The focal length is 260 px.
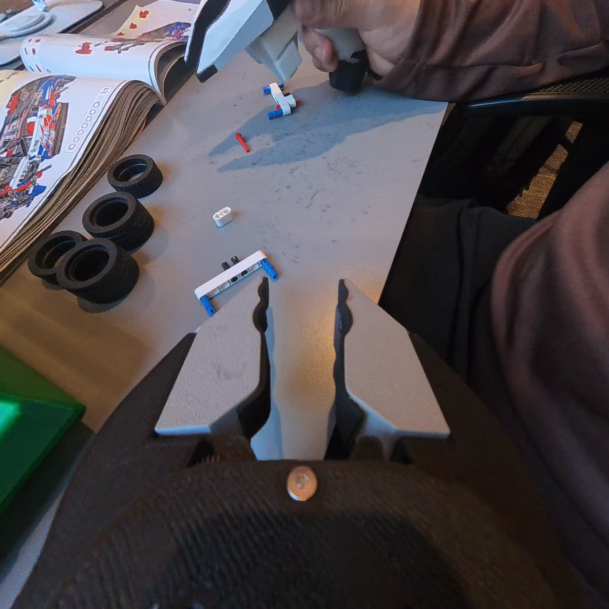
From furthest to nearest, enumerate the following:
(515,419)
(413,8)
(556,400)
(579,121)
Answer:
(579,121)
(413,8)
(515,419)
(556,400)

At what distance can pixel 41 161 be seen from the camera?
0.772 feet

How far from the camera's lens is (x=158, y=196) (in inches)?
8.99

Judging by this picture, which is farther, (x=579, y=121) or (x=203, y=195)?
(x=579, y=121)

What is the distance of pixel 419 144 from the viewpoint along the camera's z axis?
0.224m

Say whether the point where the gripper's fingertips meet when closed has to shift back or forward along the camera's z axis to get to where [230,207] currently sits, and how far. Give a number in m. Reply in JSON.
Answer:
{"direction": "forward", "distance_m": 0.062}

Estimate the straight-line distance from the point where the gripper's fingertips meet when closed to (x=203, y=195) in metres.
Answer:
0.139

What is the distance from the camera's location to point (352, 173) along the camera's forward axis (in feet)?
0.712

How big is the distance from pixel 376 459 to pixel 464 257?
0.877 feet

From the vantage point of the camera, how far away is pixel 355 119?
0.248m

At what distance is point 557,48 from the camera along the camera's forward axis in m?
0.212

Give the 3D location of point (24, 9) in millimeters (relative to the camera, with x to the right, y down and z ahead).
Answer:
(-512, -540, 468)

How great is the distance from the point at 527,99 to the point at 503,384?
26.2 cm

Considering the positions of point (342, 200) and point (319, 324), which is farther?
point (342, 200)

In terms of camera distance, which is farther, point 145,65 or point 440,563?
point 145,65

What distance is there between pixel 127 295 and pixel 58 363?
0.193ft

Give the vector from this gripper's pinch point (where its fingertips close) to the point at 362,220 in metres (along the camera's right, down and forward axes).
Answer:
(0.044, -0.049, 0.043)

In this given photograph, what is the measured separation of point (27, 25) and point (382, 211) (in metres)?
0.682

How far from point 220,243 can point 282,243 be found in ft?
0.160

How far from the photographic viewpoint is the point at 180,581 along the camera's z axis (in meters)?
0.039

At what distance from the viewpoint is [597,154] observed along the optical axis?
27.1 centimetres

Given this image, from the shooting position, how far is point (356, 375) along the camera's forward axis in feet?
0.252

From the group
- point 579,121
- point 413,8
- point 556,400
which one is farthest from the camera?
point 579,121

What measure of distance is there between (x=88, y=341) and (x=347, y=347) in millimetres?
183

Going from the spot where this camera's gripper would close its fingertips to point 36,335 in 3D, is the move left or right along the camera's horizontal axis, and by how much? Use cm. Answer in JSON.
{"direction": "left", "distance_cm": 18.7}

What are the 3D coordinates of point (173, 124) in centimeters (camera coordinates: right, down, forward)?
(-14.1, -19.3, 27.4)

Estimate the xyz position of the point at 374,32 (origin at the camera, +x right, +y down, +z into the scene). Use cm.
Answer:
(5.7, -22.2, 20.9)
